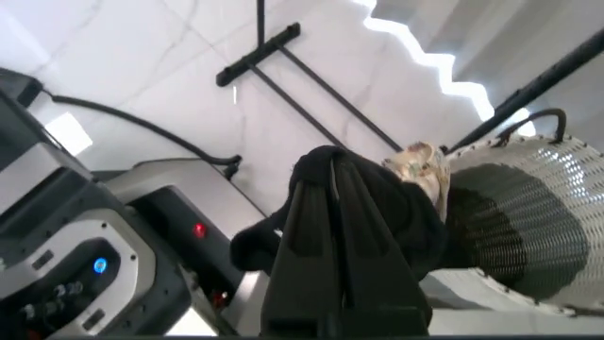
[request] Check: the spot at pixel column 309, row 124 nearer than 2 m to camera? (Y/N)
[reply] Y
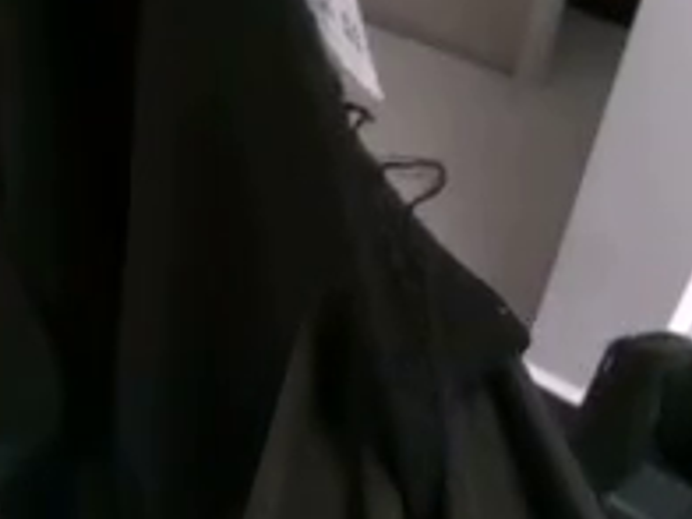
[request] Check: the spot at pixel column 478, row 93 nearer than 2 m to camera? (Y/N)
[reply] Y
